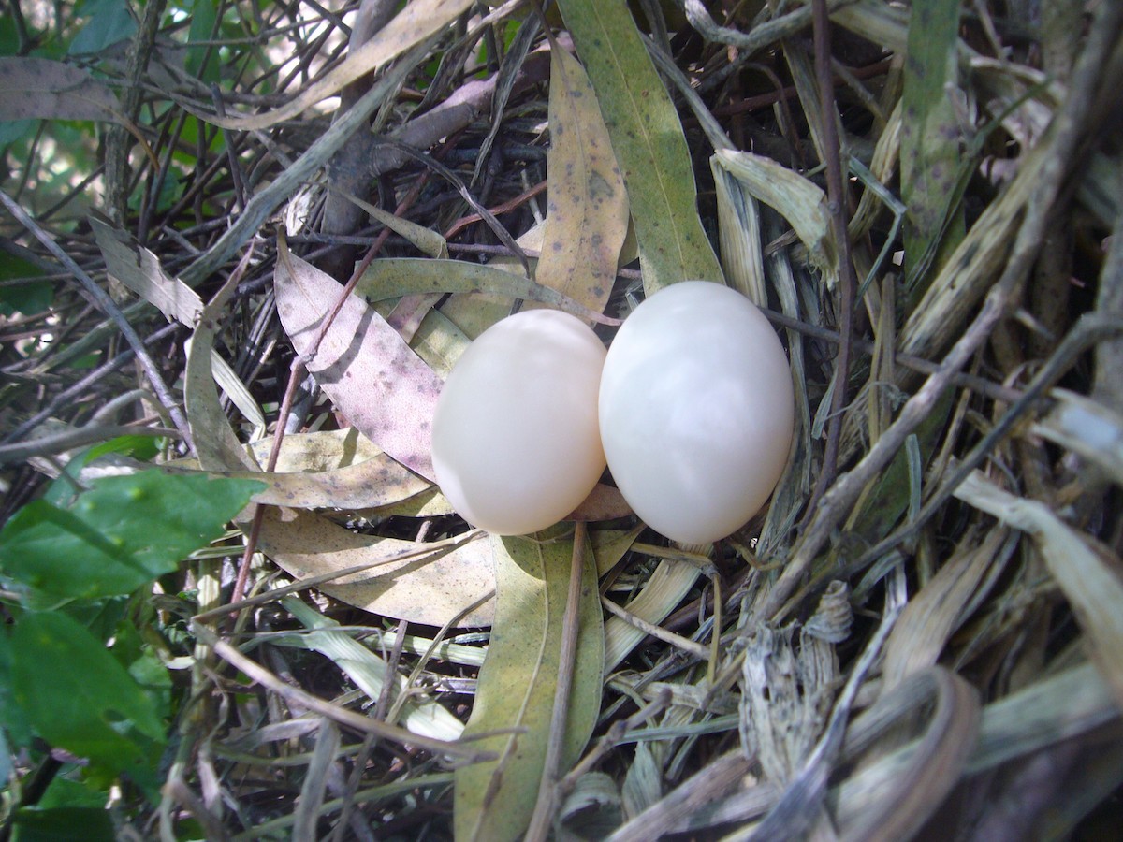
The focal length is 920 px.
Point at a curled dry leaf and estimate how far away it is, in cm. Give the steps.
Position in the image: (360, 361)
Edge pixels: (277, 245), (432, 473)
Apparent span = √((432 − 277)² + (473 − 245)²) = 276 px
Real span ≈ 4.1 cm
Depth = focal length × real span / apparent span = 920 × 4.1 / 276 = 13.7 cm
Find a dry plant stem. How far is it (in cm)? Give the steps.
Position in the image: (294, 385)
Edge pixels: (230, 601), (422, 180)
Apparent span = √((422 − 230)² + (601 − 180)²) = 463 px
Real span ≈ 6.7 cm
Depth = focal length × real span / apparent span = 920 × 6.7 / 463 = 13.3 cm
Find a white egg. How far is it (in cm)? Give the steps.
Position in the image: (696, 411)
Edge pixels: (696, 281), (696, 541)
Apparent span = 541 − 281 = 260 px
Real span ≈ 3.1 cm
Depth = focal length × real span / apparent span = 920 × 3.1 / 260 = 11.0 cm
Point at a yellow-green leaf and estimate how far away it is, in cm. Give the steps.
Position in the image: (579, 191)
Edge pixels: (566, 51), (586, 305)
Apparent span = √((586 − 566)² + (305 − 51)²) = 255 px
Real span ≈ 3.7 cm
Depth = focal length × real span / apparent span = 920 × 3.7 / 255 = 13.3 cm
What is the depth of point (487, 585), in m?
0.128
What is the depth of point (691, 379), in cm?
11.0
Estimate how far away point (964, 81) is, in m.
0.102
